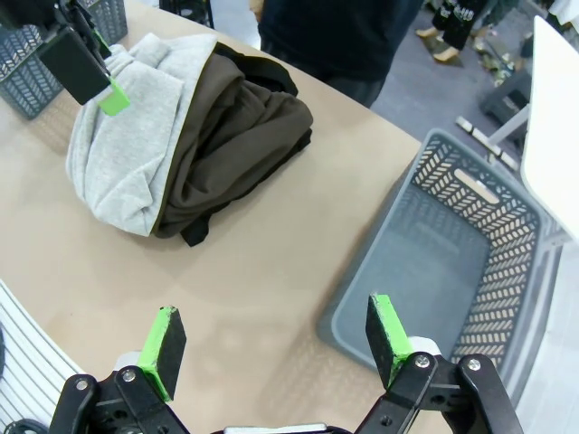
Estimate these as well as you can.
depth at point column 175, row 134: 12 inches
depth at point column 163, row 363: 4 inches
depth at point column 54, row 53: 6 inches
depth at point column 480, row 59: 82 inches
